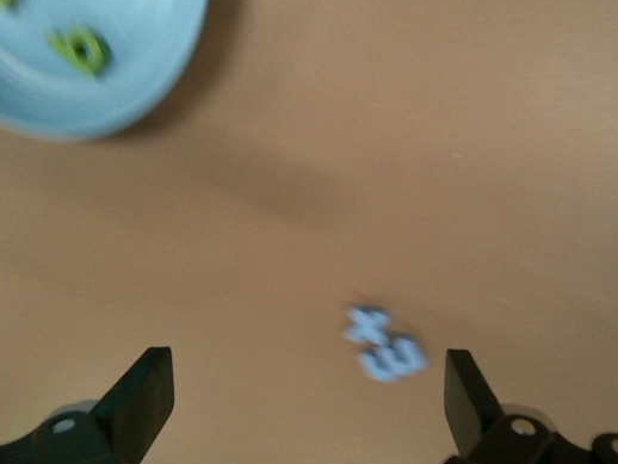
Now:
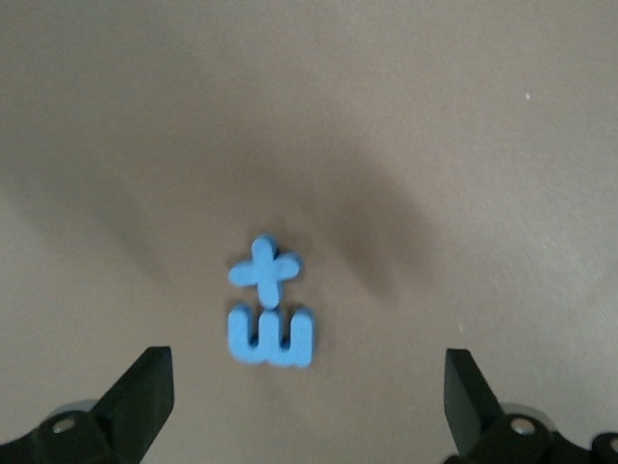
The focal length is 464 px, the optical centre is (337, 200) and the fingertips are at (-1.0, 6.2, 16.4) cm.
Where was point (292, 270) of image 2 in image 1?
[385, 320]
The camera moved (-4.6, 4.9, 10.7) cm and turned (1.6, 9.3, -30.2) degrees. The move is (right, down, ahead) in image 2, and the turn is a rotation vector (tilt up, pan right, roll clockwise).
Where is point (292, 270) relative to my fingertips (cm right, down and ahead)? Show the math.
Match in image 1: (385, 320)
Lens distortion: small
Corrected for the turn = (385, 320) rotated by (-1.6, -9.3, 30.2) degrees = (242, 323)
Parallax in y = 323 − 270 = 53 px
Pixels from centre = 323 − 200 = 123 px
Depth = (focal length × move down − pixels from centre × move ahead) ÷ parallax = (464 × 4.9 − 123 × 10.7) ÷ 53 = (2273.6 − 1316.1) ÷ 53 = 957.5 ÷ 53 = 18.1 cm
Right of the camera = (x − centre x) × depth ÷ focal length = (292 − 337) × 18.1 ÷ 464 = -1.8 cm
Down from the camera = (y − centre y) × depth ÷ focal length = (270 − 200) × 18.1 ÷ 464 = 2.7 cm
Offset = (right, down, depth) − fingertips = (-1.8, 2.7, 18.1) − (-1.0, 6.2, 16.4) = (-0.8, -3.5, 1.7) cm
Between the fingers? no
